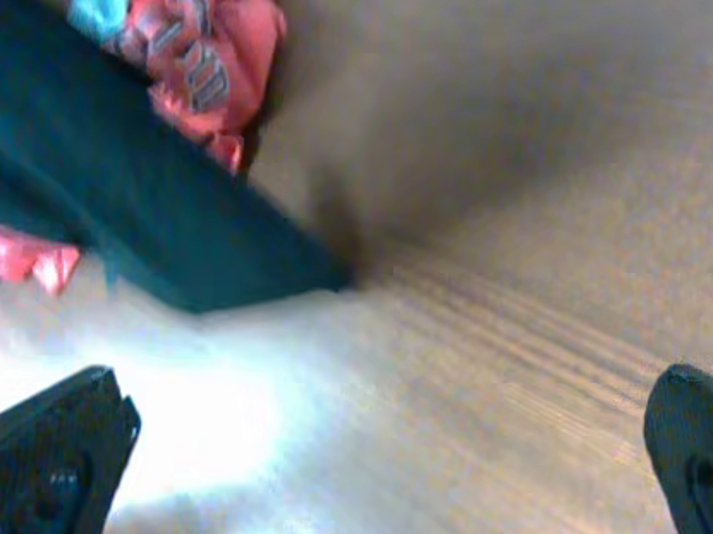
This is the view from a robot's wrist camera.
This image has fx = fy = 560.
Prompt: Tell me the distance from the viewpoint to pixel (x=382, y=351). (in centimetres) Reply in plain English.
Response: In this image, the depth of pixel (x=382, y=351) is roughly 38.8 cm.

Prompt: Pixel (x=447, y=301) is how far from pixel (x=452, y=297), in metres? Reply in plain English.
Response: In the real scene, pixel (x=452, y=297) and pixel (x=447, y=301) are separated by 0.004 m, point to point.

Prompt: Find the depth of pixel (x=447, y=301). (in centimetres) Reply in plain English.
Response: The depth of pixel (x=447, y=301) is 37.0 cm.

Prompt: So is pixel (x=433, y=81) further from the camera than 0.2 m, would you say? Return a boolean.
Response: True

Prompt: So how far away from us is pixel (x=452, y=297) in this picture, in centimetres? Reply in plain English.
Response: The camera sees pixel (x=452, y=297) at a depth of 36.9 cm.

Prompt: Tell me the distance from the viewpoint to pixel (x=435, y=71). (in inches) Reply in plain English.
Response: Along the camera's viewing axis, pixel (x=435, y=71) is 16.8 in out.

